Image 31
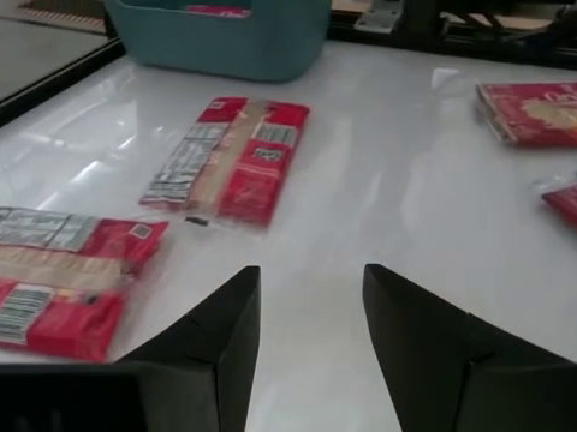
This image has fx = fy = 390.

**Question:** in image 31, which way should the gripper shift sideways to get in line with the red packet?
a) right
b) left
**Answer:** a)

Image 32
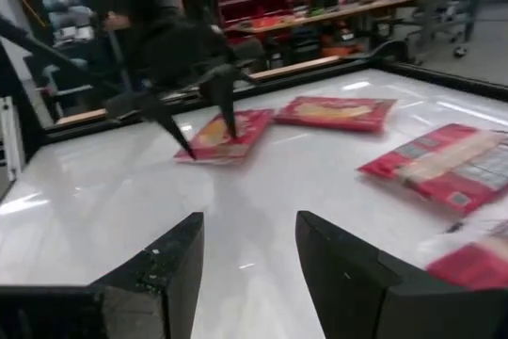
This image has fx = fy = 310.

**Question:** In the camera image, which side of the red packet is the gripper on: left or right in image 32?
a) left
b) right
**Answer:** a)

